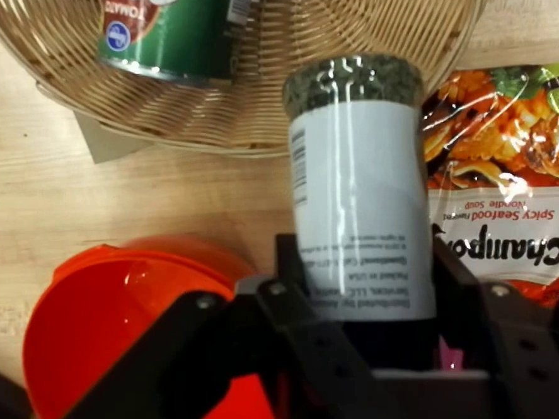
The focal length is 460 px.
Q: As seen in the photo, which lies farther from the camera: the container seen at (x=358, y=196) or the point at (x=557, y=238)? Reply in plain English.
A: The point at (x=557, y=238) is farther.
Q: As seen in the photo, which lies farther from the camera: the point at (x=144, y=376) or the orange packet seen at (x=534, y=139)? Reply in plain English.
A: The orange packet seen at (x=534, y=139) is farther.
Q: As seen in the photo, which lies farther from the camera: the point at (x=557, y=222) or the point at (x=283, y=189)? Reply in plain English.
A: The point at (x=283, y=189) is farther.
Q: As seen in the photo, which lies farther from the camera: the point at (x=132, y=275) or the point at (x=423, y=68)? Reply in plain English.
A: The point at (x=132, y=275) is farther.
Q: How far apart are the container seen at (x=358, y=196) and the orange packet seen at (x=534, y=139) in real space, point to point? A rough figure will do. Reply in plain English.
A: Roughly 148 millimetres in a straight line.
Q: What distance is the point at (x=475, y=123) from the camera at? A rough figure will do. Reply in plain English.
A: It's roughly 237 millimetres from the lens.
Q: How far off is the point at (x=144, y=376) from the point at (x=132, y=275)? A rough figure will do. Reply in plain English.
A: Roughly 221 millimetres.
